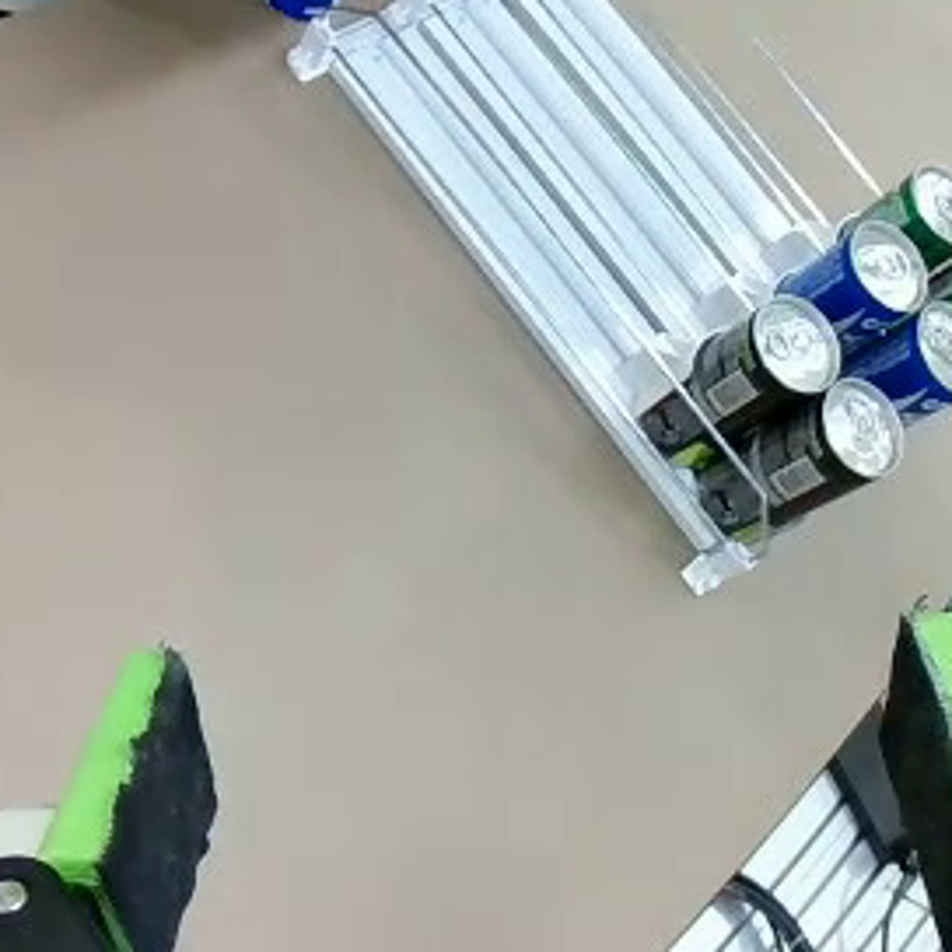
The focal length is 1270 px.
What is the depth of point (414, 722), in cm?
57.8
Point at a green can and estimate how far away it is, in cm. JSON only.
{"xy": [929, 204], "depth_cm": 66.3}
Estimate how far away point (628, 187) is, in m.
0.759
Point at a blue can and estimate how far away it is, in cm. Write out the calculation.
Pixel: (866, 281)
Endpoints: (829, 249), (900, 321)
Span in the image = √((900 − 829)² + (321 − 249)²) = 101 px
Real span ≈ 5.3 cm
Depth = focal length × real span / span in the image = 1270 × 5.3 / 101 = 66.6 cm
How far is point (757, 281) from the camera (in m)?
0.770
